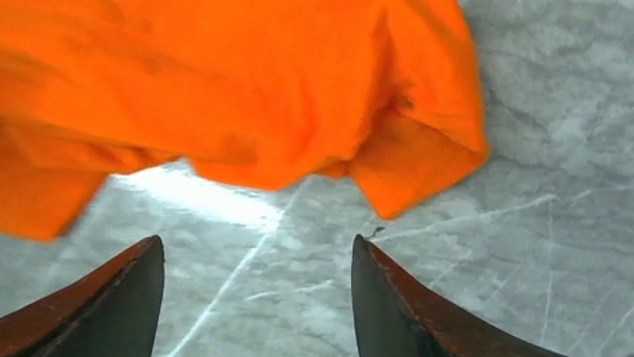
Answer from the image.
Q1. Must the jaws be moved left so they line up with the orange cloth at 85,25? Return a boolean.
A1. True

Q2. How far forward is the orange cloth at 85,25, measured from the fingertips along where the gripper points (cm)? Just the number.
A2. 11

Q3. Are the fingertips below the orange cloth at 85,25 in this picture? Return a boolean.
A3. True

